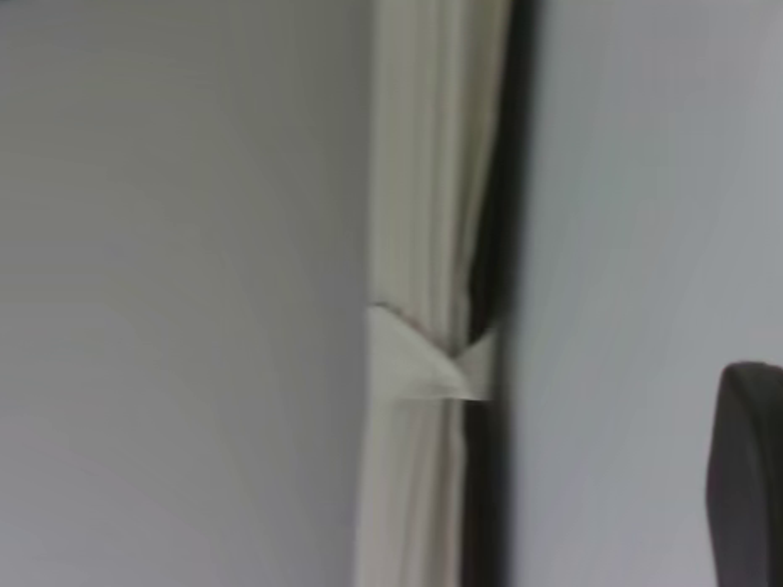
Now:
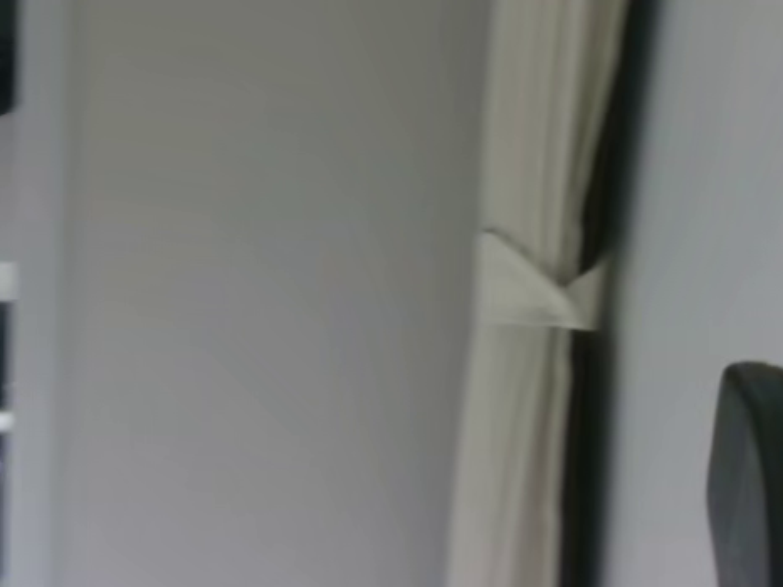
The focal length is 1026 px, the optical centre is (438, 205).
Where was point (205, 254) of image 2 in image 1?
[85, 343]
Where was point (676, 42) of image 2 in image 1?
[551, 113]
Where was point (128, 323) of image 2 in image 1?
[2, 420]
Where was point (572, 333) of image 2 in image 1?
[465, 405]
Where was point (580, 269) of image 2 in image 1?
[470, 340]
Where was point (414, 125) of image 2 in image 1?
[300, 201]
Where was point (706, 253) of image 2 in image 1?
[589, 318]
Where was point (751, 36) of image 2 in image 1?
[619, 106]
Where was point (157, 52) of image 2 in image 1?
[29, 136]
